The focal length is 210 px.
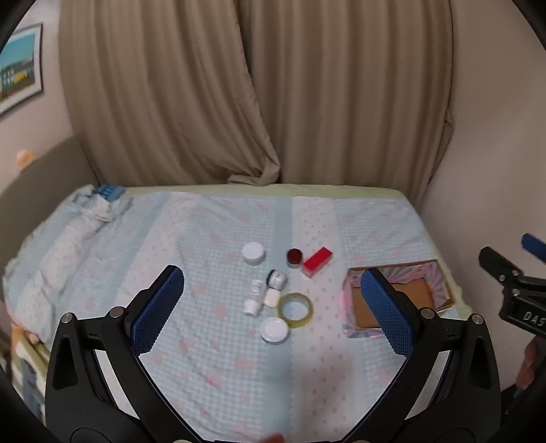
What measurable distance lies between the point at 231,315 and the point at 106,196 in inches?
38.80

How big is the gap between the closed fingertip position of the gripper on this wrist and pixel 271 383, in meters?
0.452

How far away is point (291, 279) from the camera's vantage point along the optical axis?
0.630m

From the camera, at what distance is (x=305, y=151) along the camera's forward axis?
0.887 metres

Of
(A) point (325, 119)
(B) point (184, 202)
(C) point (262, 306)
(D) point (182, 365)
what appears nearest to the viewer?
(D) point (182, 365)

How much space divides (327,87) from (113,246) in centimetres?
109.4

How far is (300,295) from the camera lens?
58.1cm

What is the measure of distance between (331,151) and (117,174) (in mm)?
1138

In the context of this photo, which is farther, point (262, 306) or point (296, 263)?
point (296, 263)

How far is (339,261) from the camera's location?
0.675m

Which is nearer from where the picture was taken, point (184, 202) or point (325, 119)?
point (325, 119)

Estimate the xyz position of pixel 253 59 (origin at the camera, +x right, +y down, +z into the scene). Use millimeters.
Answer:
(-69, -572, 627)

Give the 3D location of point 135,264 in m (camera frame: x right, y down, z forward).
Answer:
(-0.511, 0.195, 0.644)

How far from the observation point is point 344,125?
30.33 inches

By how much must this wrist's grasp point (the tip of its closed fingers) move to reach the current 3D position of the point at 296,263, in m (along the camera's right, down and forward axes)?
(0.077, 0.129, 0.523)

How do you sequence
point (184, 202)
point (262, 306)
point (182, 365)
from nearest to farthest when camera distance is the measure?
point (182, 365)
point (262, 306)
point (184, 202)

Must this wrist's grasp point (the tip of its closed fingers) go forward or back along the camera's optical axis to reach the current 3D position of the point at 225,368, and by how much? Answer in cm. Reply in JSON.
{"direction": "forward", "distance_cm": 27.8}

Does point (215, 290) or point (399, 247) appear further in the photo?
point (399, 247)

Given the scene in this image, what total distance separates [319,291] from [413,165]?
74.9 cm

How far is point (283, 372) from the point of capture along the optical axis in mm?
403

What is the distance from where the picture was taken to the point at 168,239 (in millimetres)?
750

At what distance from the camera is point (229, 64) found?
0.593m

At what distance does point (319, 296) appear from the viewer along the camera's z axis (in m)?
0.578

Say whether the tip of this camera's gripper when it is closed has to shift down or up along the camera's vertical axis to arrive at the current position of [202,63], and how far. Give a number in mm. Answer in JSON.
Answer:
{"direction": "up", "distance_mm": 582}

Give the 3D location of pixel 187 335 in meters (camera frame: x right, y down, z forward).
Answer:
(-0.234, 0.339, 0.472)

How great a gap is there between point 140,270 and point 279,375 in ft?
1.894

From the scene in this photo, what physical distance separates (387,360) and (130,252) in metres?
0.948
